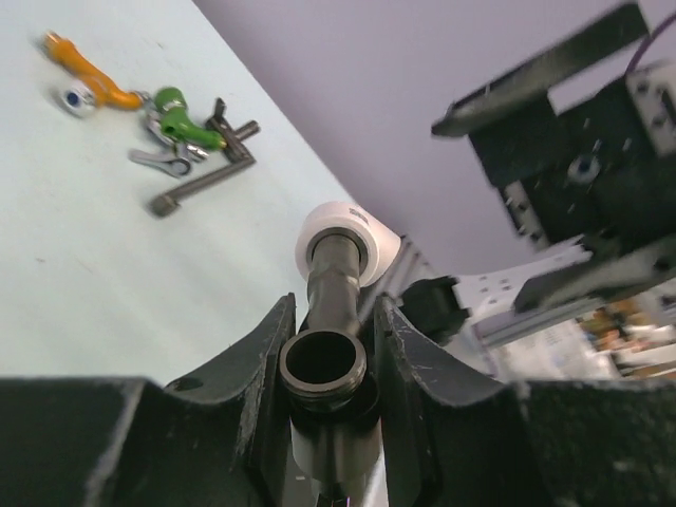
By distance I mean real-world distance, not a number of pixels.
Q: What's the straight distance from point (x=426, y=51) over to point (x=381, y=18)?
A: Approx. 9.5 cm.
Q: How far is point (x=381, y=18) from where the picture was taken?
A: Approx. 69.9 cm.
Q: depth of point (x=110, y=102)
A: Approx. 47.1 cm.
